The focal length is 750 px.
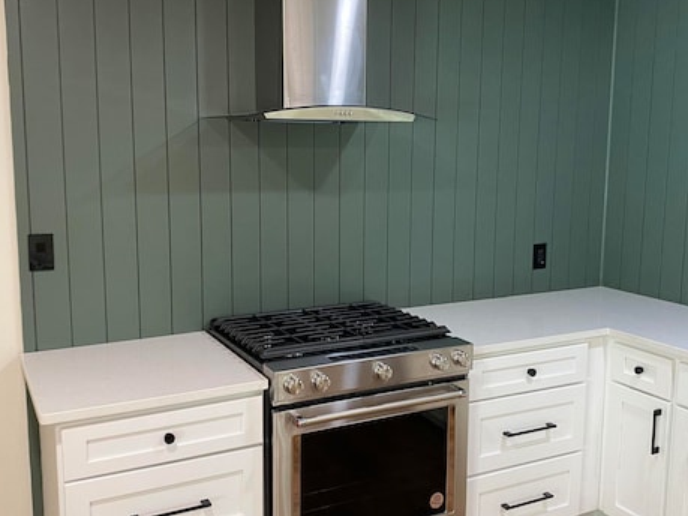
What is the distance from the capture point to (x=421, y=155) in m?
3.07

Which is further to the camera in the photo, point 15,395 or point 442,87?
point 442,87

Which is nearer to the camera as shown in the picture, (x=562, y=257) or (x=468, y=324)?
(x=468, y=324)

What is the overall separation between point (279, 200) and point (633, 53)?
1.80 metres

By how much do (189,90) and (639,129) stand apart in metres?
2.03

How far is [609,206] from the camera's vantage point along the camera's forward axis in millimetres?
3551

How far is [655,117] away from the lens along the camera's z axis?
129 inches

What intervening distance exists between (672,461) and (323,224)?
152cm

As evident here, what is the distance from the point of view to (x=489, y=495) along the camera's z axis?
2.69 meters

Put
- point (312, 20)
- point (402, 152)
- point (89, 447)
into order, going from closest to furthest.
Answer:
point (89, 447), point (312, 20), point (402, 152)

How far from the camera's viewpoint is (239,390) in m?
2.14

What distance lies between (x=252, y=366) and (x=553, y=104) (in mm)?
1925

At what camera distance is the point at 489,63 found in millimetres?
3163

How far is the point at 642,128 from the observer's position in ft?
11.0

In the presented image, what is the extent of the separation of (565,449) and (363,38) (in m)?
1.69

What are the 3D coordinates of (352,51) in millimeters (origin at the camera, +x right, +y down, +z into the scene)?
(31, -695, 2517)

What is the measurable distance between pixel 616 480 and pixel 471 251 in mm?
1083

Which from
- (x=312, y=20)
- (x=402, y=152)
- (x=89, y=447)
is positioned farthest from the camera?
(x=402, y=152)

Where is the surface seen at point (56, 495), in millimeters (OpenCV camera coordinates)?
(-788, 650, 2061)

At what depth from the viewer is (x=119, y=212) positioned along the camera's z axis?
99.8 inches

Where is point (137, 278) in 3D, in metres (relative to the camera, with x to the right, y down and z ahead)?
(-0.71, 0.07, 2.59)

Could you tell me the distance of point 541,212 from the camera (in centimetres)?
341
